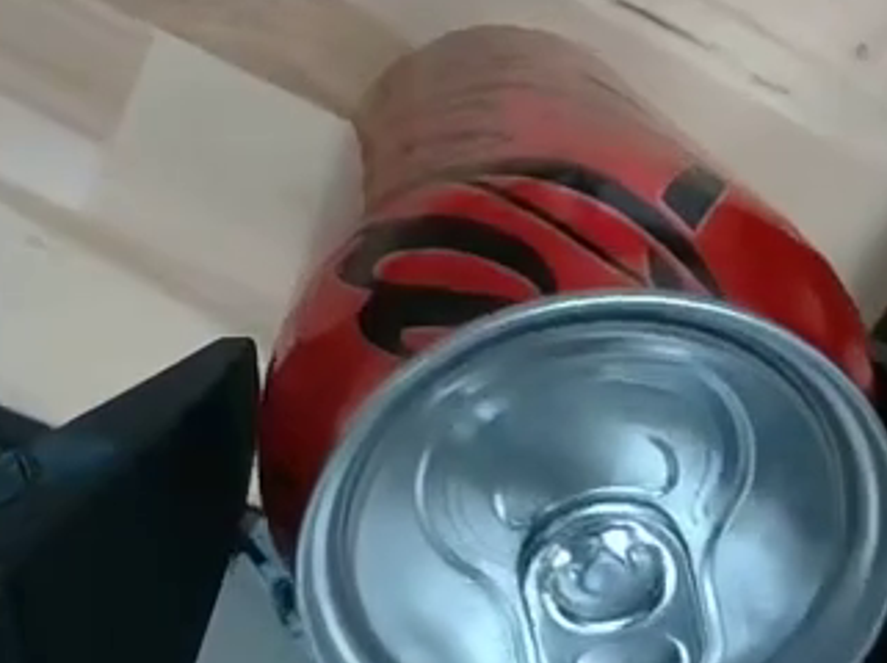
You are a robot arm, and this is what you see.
What move in the plane at right angles to the fingers makes the tool tip face the red can at (x=540, y=197) head-on, in mm? Don't use digits. Left by five millimetres, then up by twenty-nine millimetres.
How much space is there between your fingertips and the silver can at (x=603, y=540), in mm? Don't use digits. Thirty-three millimetres.
